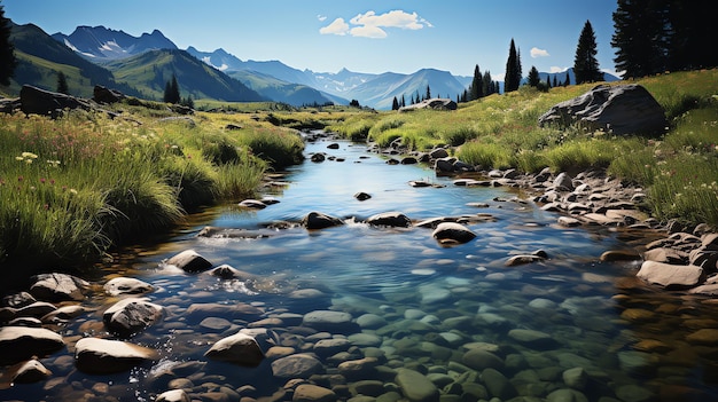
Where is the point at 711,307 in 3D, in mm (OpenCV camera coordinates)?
(3921, 1186, 4910)

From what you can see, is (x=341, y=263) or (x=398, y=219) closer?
(x=341, y=263)

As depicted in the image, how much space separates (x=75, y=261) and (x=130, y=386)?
3.25 meters

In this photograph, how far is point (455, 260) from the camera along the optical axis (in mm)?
6887

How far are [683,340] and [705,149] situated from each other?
30.9 feet

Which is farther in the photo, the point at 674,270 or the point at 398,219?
the point at 398,219

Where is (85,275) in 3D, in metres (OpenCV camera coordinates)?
(-3.64, 0.99, 5.88)

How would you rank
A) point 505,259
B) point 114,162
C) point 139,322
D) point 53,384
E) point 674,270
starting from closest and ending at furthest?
point 53,384
point 139,322
point 674,270
point 505,259
point 114,162

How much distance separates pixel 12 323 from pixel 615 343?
5773 millimetres

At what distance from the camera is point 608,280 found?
5.91 meters

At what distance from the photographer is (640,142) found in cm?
1338

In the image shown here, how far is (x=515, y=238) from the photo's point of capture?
26.6ft

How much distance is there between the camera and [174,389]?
3.40m

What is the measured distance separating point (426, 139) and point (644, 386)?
2433 centimetres

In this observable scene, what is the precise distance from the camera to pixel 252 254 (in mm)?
7242

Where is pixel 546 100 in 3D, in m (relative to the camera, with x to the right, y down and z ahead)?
(11.87, -6.39, 27.95)

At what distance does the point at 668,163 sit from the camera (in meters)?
9.79

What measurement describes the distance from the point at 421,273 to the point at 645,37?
227 ft

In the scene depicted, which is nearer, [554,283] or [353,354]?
[353,354]

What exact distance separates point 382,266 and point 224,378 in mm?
3441

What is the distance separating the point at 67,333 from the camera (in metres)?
4.23

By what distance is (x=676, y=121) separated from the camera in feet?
50.3

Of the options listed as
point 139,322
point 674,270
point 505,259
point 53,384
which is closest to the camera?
point 53,384
